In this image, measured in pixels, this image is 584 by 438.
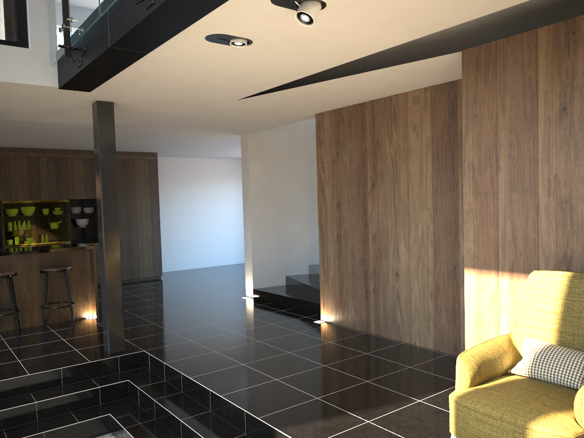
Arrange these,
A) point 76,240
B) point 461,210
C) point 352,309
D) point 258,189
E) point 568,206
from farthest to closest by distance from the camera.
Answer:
1. point 76,240
2. point 258,189
3. point 352,309
4. point 461,210
5. point 568,206

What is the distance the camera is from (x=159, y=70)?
4.18 m

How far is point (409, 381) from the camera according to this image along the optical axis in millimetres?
4367

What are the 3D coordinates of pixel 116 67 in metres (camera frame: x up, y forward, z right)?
(1.25, 4.00, -1.39)

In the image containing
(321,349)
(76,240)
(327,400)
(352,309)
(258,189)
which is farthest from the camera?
(76,240)

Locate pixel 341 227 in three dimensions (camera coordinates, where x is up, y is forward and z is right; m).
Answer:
(-0.02, 6.23, 0.61)

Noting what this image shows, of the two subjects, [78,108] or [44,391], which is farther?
[78,108]

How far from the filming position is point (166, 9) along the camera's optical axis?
2.84 meters

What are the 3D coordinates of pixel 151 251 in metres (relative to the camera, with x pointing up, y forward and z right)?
(-0.54, 10.76, -2.98)

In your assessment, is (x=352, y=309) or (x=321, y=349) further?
(x=352, y=309)

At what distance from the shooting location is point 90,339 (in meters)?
6.04

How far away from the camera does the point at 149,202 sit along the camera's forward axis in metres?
10.7

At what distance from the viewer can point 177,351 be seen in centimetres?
545

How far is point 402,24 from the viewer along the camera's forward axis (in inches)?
128

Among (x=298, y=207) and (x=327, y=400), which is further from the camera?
(x=298, y=207)

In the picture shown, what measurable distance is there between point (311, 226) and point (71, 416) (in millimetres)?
4947

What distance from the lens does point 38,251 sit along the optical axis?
21.9 feet

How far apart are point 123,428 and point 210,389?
2.91ft

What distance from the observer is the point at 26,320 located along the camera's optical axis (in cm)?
674

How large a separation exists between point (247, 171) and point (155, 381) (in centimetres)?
407

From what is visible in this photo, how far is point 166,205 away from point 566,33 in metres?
9.85

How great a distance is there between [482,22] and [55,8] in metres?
3.63

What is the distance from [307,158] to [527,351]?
19.6ft
